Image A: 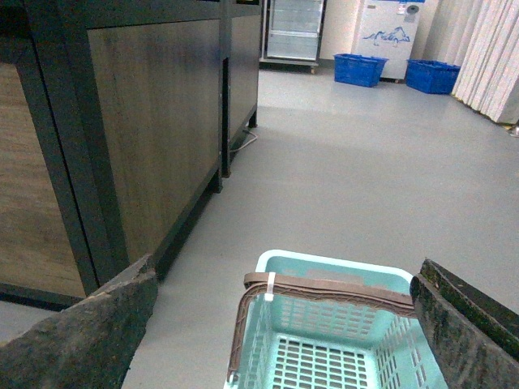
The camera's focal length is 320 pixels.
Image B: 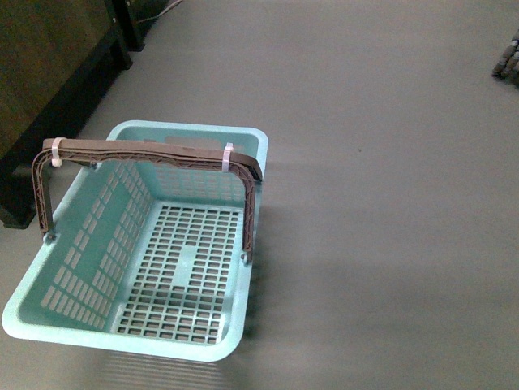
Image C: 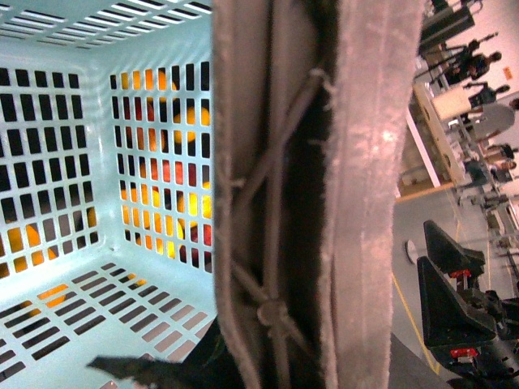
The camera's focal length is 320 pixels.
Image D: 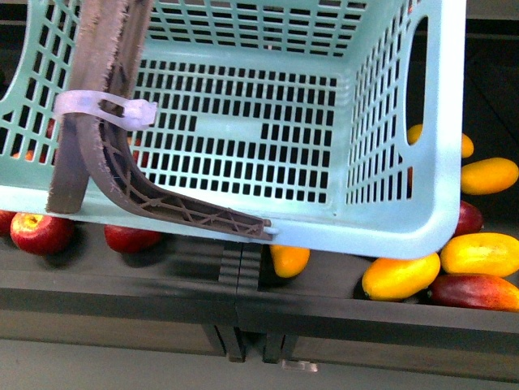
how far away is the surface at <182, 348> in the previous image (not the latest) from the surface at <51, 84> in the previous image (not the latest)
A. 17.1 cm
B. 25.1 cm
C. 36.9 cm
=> B
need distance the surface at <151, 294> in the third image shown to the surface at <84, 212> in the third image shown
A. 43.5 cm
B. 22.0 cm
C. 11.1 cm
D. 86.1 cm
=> C
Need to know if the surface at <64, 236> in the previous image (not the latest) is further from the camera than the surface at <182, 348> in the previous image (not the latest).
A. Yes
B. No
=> A
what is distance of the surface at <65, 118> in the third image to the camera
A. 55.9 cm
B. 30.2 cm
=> B
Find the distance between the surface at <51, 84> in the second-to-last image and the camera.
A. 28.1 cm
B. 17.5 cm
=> A
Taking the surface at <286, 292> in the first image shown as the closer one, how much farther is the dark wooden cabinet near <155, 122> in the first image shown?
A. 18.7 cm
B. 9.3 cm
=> A
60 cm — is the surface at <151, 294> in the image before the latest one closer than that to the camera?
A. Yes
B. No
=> A
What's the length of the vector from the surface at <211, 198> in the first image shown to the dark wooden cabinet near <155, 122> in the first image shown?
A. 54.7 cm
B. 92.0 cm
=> A
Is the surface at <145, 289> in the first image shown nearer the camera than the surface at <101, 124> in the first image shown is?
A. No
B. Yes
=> B
